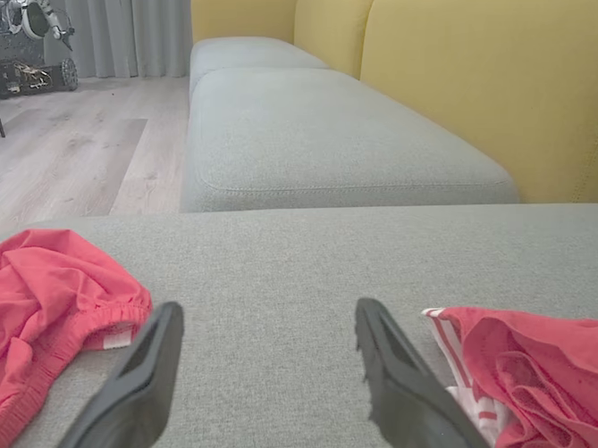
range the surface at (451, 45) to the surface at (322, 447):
41.2 inches
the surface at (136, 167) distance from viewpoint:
67.0 inches
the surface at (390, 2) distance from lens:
56.2 inches
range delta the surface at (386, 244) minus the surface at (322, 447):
7.9 inches
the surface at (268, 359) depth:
11.0 inches
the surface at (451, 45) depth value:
42.1 inches
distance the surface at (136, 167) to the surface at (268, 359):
62.2 inches
